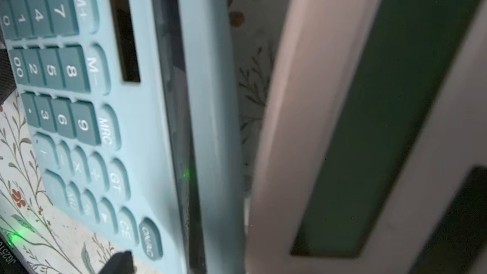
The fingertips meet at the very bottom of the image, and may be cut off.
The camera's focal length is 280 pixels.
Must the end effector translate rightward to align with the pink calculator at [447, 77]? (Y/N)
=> Y
